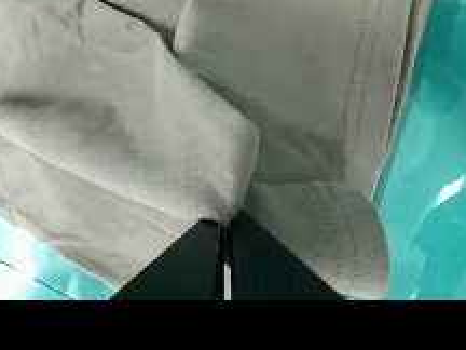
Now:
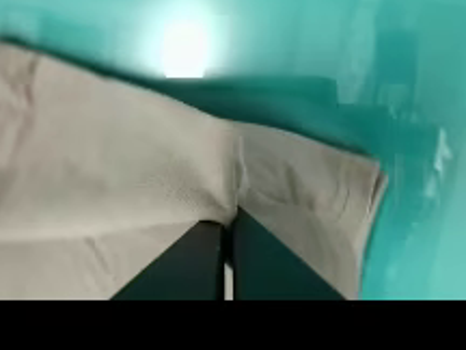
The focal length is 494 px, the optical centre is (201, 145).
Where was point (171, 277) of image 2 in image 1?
on the gripper
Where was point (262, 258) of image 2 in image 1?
on the gripper
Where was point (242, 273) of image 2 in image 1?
on the gripper
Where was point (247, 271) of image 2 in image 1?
on the gripper
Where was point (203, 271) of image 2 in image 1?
on the gripper
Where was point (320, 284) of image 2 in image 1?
on the gripper
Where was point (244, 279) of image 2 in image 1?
on the gripper
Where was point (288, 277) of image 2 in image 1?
on the gripper
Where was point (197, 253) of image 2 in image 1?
on the gripper
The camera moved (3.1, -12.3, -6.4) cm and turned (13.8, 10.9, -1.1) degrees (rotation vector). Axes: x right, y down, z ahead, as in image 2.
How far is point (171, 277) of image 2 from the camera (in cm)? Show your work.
Match in image 1: it moves with the camera, so can't triangulate
Depth by eye ~ 11.3 cm
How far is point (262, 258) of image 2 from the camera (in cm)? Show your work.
Match in image 1: it moves with the camera, so can't triangulate
Depth by eye ~ 12.5 cm
